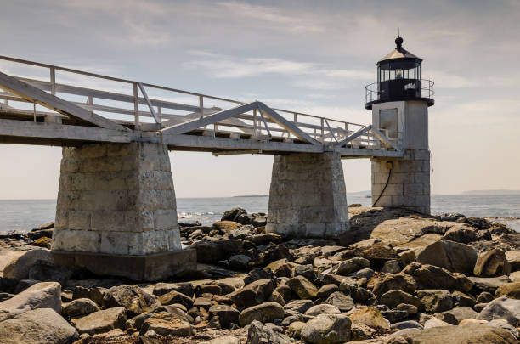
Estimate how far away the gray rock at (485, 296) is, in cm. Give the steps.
Edge pixels: (476, 297), (494, 297)
True span ≈ 32.2 cm
Apparent span = 494 - 476 = 18 px
Focal length ≈ 500 px
Depth = focal length * true span / apparent span = 500 * 32.2 / 18 = 894.4 cm
